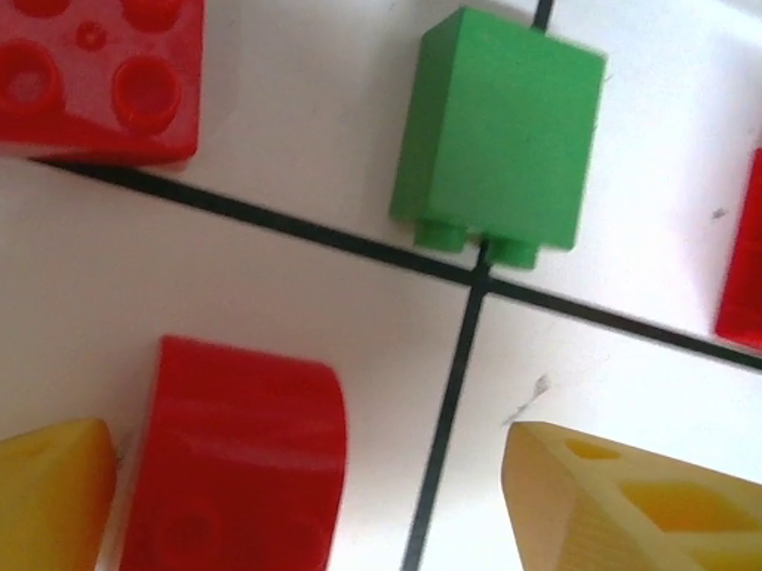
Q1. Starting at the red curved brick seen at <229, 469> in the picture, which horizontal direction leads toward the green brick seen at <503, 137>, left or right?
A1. right

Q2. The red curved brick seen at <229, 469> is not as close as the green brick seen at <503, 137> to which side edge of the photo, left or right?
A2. right

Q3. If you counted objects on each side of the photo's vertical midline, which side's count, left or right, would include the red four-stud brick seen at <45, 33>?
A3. left

